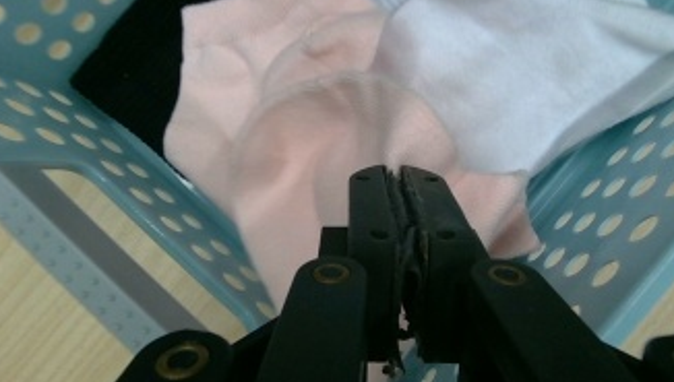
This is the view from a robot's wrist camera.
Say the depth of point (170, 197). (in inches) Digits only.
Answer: 7
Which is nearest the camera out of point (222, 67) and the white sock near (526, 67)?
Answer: white sock near (526, 67)
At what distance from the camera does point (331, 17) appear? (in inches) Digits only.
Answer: 6
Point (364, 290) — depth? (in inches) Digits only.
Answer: 3
